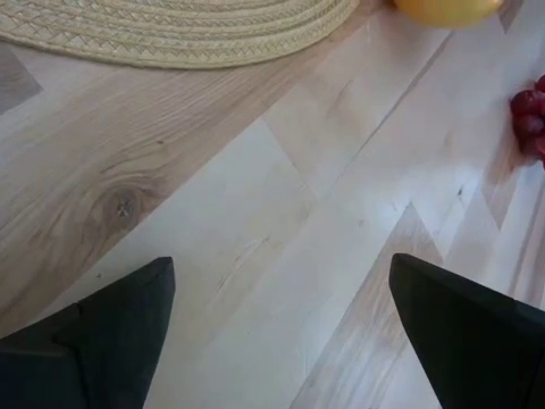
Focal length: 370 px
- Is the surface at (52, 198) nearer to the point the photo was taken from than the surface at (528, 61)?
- Yes
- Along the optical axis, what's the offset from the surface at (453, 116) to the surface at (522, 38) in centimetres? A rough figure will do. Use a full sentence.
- The range offset of the surface at (522, 38) beyond the surface at (453, 116) is 11 centimetres.
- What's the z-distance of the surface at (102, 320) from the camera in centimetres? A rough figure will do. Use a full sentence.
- Along the camera's viewing axis, the surface at (102, 320) is 7 centimetres out.
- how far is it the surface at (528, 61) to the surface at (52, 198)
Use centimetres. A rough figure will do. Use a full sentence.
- As the crow flies, the surface at (528, 61) to the surface at (52, 198) is 42 centimetres.
